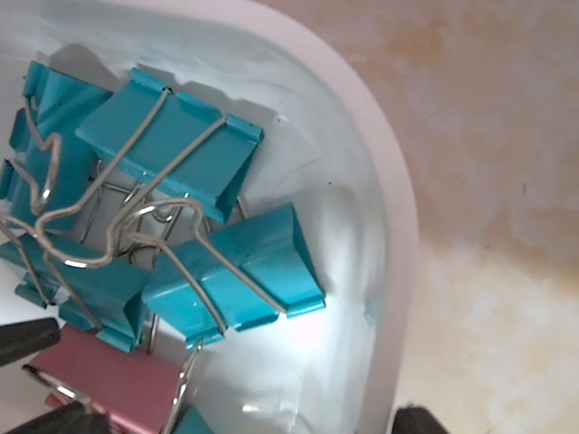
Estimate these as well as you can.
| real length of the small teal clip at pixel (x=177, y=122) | 2.2 inches |
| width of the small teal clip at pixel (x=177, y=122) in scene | 1.3 inches |
